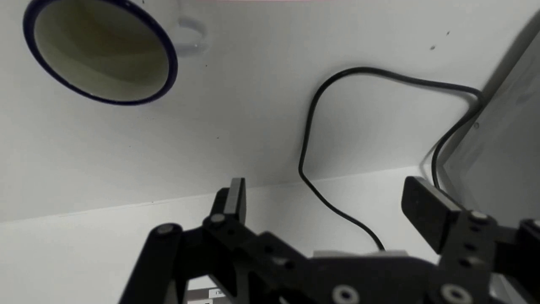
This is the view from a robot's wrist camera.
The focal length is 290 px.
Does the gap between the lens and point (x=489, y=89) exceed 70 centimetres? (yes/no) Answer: no
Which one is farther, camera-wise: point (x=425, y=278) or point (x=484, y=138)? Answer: point (x=484, y=138)
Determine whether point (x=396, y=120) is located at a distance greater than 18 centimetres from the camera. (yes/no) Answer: yes
